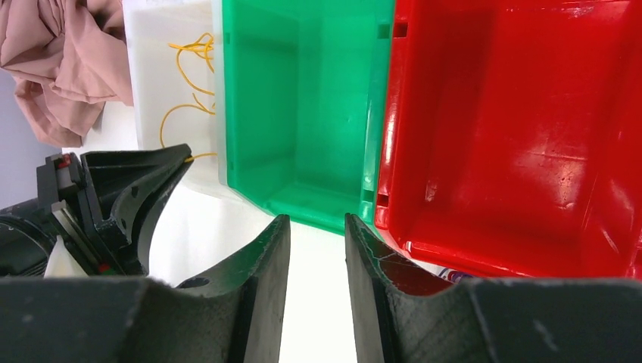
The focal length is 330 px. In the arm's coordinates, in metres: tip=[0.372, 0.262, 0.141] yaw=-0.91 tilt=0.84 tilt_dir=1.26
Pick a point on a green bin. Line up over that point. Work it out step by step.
Green bin: at (306, 47)
Going straight down, the gripper lands at: (364, 193)
Gap right in the image ≈ -0.089 m
Gap up in the image ≈ 0.101 m
Image right, in the arm's axes = (cos(yaw), sin(yaw)) = (cos(-0.91), sin(-0.91)) = (0.614, -0.790)
Image up, in the arm's axes = (-sin(yaw), cos(yaw)) = (0.790, 0.614)
Move = gap right × image right + gap up × image up = -0.089 × (0.614, -0.790) + 0.101 × (0.790, 0.614) = (0.025, 0.132) m
New position = tip + move = (0.372, 0.262) + (0.025, 0.132) = (0.397, 0.394) m
Distance to move = √(0.025² + 0.132²) = 0.134 m
Lined up to begin with (within 0.02 m)? 0.134 ≥ 0.02, so no
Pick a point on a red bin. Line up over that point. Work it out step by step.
Red bin: at (509, 193)
Going straight down, the gripper lands at: (364, 193)
Gap right in the image ≈ 0.073 m
Gap up in the image ≈ -0.007 m
Image right, in the arm's axes = (cos(yaw), sin(yaw)) = (cos(-0.91), sin(-0.91)) = (0.614, -0.790)
Image up, in the arm's axes = (-sin(yaw), cos(yaw)) = (0.790, 0.614)
Move = gap right × image right + gap up × image up = 0.073 × (0.614, -0.790) + (-0.007) × (0.790, 0.614) = (0.039, -0.062) m
New position = tip + move = (0.372, 0.262) + (0.039, -0.062) = (0.411, 0.200) m
Distance to move = √(0.039² + (-0.062)²) = 0.073 m
Lined up to begin with (within 0.02 m)? 0.073 ≥ 0.02, so no
